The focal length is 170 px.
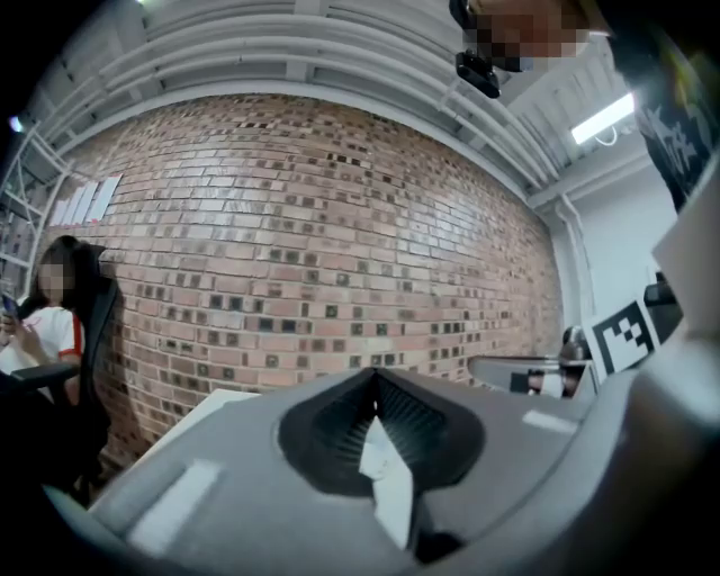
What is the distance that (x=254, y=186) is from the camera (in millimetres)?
531

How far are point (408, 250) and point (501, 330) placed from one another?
0.770m

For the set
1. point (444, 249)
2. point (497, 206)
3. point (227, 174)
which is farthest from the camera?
point (497, 206)

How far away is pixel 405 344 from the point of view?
623 mm

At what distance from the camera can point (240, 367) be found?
1.420 ft

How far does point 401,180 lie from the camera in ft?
2.484

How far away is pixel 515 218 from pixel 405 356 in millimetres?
1579

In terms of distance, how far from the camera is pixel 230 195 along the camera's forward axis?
1.625 feet

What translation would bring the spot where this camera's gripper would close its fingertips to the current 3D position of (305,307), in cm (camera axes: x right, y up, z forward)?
(-20.1, -1.9, 42.3)

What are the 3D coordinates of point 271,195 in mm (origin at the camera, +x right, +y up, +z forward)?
(-351, 344, 549)

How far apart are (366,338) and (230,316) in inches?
18.10

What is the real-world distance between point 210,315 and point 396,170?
100.8 centimetres

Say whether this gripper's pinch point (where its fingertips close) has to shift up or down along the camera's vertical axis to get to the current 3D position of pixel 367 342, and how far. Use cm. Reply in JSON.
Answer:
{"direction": "down", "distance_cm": 14.8}

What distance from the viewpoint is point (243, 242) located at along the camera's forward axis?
0.496m

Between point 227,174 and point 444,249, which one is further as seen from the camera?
point 444,249

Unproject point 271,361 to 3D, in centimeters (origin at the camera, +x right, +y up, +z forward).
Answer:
(-29.3, -24.1, 47.0)

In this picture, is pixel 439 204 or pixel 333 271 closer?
pixel 333 271

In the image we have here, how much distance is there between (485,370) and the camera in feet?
0.425

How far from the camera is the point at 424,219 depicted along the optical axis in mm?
758

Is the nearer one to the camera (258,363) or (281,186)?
(258,363)

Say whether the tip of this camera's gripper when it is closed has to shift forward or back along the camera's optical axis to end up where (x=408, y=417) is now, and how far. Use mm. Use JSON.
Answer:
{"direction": "back", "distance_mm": 44}

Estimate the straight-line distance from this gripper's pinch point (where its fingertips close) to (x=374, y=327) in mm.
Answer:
496

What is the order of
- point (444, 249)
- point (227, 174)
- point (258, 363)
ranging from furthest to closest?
point (444, 249), point (227, 174), point (258, 363)

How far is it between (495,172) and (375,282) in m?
1.720

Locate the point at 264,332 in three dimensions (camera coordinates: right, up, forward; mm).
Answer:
(-314, -148, 479)

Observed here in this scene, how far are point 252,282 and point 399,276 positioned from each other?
533 millimetres

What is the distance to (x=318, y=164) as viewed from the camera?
0.631 meters
